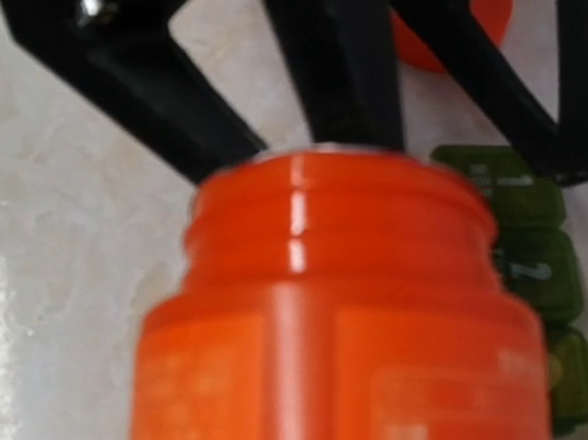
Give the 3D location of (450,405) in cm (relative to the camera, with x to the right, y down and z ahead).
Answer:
(1.5, 1.7, 6.5)

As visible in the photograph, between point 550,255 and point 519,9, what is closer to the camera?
point 550,255

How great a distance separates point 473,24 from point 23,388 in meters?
0.165

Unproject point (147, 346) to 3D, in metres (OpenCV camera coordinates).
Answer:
(-0.016, 0.014, 0.078)

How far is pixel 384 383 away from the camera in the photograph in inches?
2.54

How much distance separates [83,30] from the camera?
10.6 cm

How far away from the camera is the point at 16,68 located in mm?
258

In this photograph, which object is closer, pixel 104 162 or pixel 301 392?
pixel 301 392

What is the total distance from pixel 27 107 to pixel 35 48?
149 millimetres

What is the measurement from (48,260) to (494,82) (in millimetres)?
145

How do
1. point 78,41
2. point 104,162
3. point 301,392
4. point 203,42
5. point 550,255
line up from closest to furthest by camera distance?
1. point 301,392
2. point 78,41
3. point 550,255
4. point 104,162
5. point 203,42

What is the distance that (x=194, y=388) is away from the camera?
7.0 cm

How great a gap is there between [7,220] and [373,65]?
17.5cm

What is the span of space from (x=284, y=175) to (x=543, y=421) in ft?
0.132

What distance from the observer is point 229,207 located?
8.2 centimetres

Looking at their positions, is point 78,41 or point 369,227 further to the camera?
point 78,41

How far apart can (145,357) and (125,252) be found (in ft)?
0.495

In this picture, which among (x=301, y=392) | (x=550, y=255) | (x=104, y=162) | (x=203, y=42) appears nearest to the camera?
(x=301, y=392)

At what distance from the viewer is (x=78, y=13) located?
10.4 centimetres

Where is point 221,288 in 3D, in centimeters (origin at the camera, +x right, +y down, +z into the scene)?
(-0.7, 0.7, 7.3)

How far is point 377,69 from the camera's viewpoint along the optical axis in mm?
90

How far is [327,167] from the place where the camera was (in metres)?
0.079

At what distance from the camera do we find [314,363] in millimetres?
66
